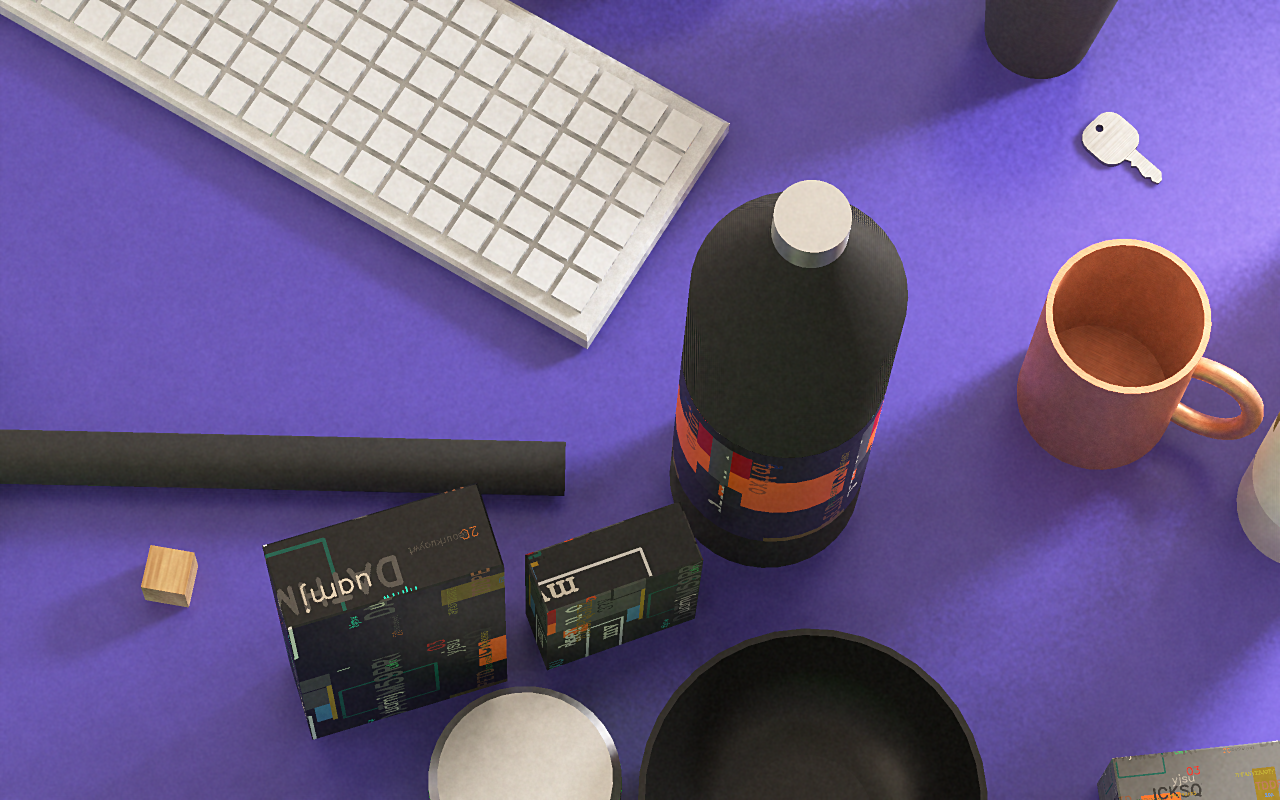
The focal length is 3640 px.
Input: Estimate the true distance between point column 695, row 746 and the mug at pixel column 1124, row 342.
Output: 0.9 feet
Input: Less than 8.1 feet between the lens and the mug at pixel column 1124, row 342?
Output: yes
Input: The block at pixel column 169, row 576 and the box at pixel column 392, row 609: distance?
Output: 0.6 feet
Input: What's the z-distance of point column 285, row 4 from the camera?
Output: 5.7 feet
